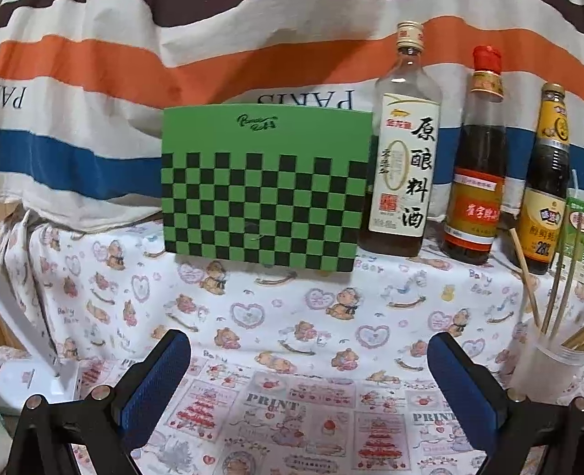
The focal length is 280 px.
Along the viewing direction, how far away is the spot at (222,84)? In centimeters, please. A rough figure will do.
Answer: 27
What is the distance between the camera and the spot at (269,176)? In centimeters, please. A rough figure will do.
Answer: 22
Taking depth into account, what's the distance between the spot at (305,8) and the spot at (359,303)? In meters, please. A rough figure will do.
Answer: 0.32
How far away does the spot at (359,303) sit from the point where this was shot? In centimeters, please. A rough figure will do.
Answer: 27
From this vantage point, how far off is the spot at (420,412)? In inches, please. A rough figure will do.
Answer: 9
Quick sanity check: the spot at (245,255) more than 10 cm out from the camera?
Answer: Yes.
